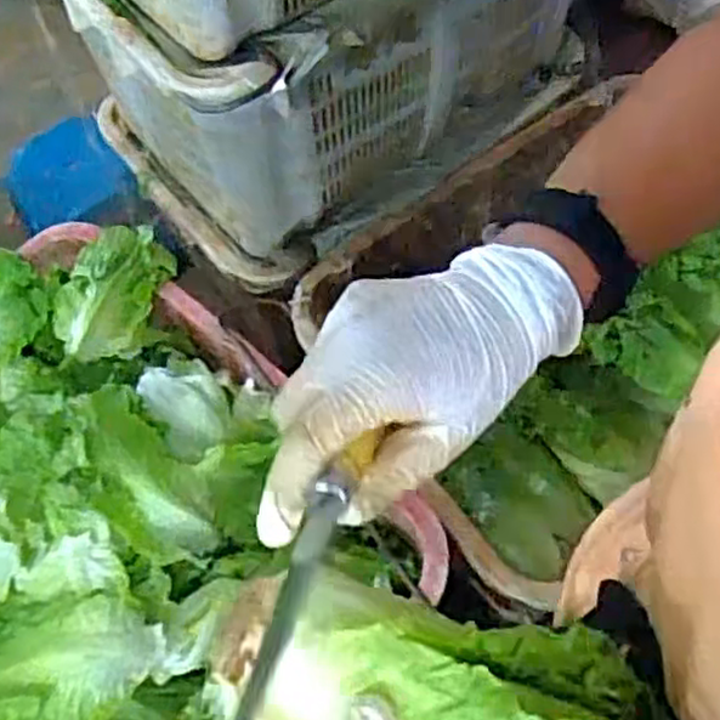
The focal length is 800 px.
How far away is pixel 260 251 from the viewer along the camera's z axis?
102.0cm

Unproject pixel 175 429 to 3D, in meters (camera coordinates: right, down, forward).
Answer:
(-0.198, 0.064, 0.879)

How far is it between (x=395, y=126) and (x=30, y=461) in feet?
1.830

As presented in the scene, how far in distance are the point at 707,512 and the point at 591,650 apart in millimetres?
110

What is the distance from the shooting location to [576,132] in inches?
44.29

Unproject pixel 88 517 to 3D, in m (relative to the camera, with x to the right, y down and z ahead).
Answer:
(-0.256, 0.138, 0.787)

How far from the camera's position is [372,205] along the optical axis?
41.35 inches

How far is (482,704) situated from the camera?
0.967 ft

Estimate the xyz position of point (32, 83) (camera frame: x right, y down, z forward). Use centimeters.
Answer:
(-71.1, -59.8, 161.1)

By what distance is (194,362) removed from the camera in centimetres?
100.8

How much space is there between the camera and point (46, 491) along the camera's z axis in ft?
2.602

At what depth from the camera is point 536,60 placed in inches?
42.70

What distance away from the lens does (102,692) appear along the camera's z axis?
2.434 feet

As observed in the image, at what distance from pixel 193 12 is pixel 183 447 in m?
0.455

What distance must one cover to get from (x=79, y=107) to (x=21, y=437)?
111.2 cm

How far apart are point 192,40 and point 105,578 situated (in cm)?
50.5

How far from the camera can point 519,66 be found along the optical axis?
1.050 m

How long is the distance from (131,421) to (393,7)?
0.498 meters
